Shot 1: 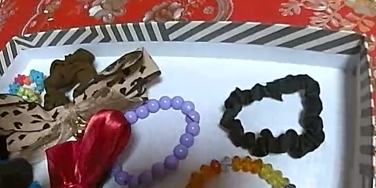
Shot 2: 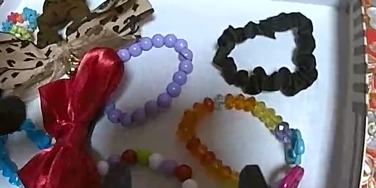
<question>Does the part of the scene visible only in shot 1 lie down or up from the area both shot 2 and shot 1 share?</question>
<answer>up</answer>
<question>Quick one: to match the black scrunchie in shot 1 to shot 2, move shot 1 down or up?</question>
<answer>up</answer>
